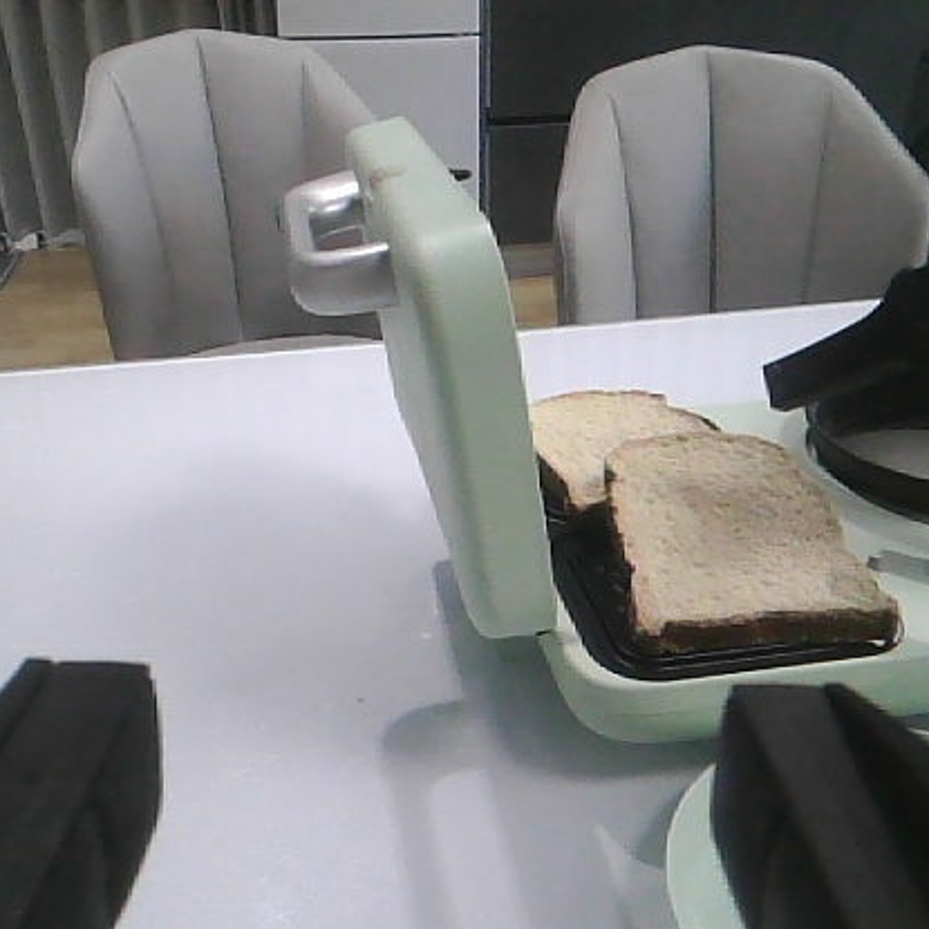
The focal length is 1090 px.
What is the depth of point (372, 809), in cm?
45.7
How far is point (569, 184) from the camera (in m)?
1.336
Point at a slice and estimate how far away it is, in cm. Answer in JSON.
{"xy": [739, 560], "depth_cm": 47.5}
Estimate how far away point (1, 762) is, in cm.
8.8
